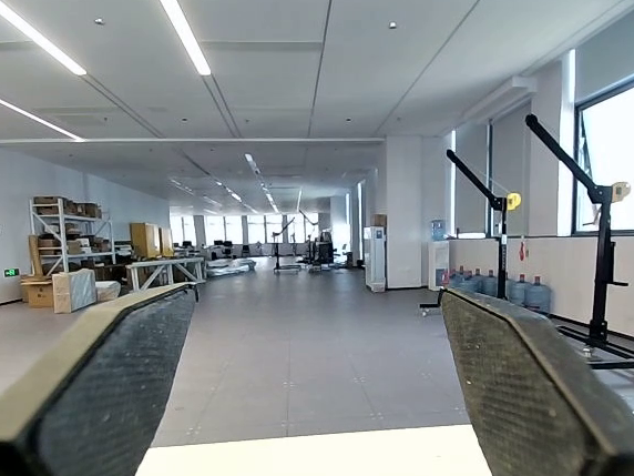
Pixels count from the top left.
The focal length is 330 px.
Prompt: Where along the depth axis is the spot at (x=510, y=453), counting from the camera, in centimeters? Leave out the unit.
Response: 6.1

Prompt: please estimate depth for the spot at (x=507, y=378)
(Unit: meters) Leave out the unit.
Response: 0.064

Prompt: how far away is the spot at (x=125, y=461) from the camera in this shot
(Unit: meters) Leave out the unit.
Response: 0.066

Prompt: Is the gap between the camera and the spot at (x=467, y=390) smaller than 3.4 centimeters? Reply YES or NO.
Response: NO.

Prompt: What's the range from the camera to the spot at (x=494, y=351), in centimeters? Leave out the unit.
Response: 6.8

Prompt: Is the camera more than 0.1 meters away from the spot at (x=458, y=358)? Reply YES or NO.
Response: NO.

